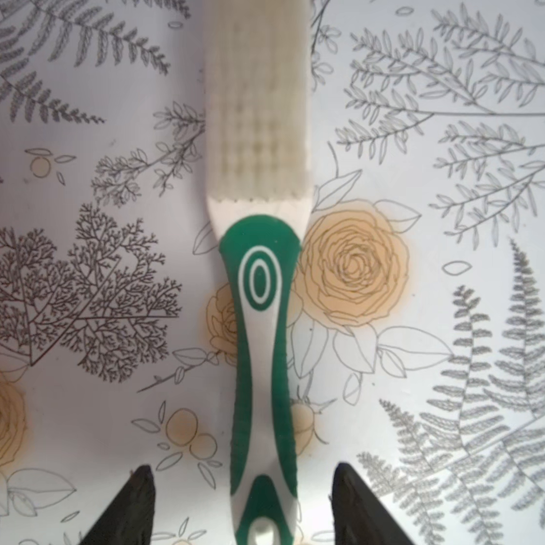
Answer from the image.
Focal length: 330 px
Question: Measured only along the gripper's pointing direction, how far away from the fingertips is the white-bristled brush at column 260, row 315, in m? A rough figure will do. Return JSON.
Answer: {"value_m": 0.03}

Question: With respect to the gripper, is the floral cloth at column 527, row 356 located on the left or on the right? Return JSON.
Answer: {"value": "right"}

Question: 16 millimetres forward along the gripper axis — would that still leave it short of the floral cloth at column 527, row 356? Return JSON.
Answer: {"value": true}

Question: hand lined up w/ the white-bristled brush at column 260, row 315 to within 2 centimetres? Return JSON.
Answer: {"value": false}

